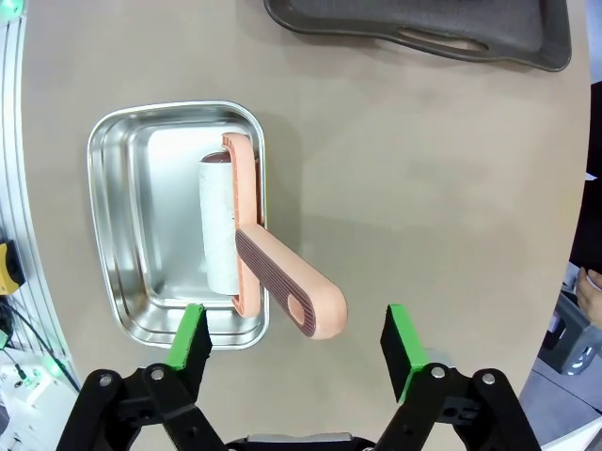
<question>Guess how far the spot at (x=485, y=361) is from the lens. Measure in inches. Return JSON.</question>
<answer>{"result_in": 13.8}</answer>
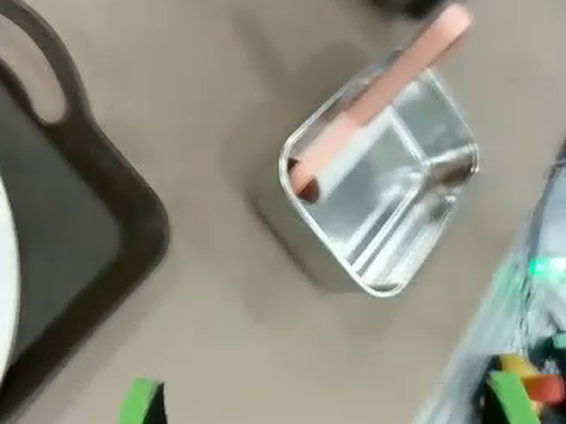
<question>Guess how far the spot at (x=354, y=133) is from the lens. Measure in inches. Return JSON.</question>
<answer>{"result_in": 15.0}</answer>
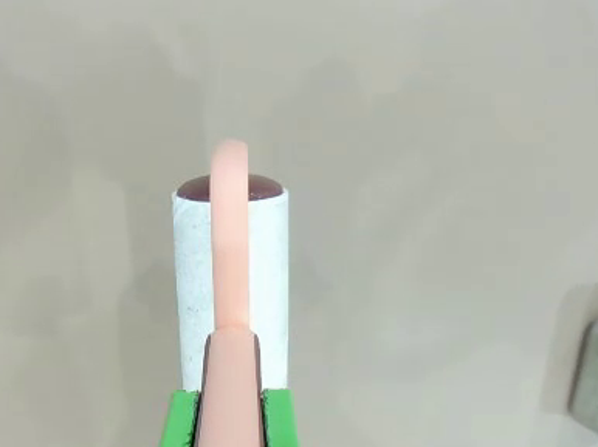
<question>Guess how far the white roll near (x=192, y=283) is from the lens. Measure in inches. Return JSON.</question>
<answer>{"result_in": 7.4}</answer>
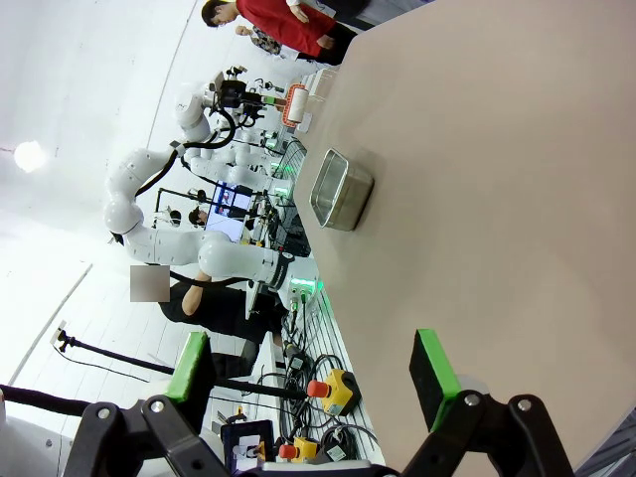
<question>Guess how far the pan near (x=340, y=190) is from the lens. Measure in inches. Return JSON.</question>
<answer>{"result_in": 23.0}</answer>
